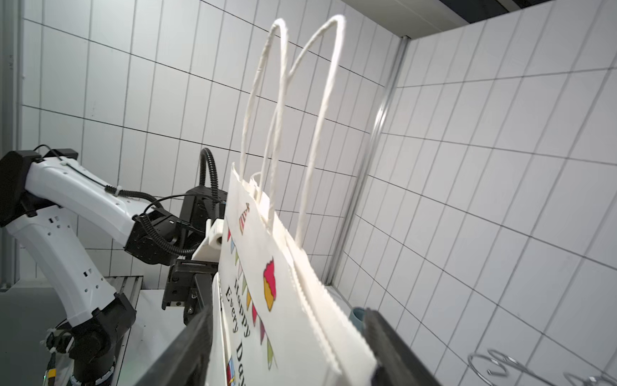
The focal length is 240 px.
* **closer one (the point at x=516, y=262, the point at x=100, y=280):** The point at x=100, y=280.
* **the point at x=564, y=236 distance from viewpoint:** 0.505 m.
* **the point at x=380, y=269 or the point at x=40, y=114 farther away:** The point at x=380, y=269.
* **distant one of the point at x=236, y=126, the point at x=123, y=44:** The point at x=236, y=126.
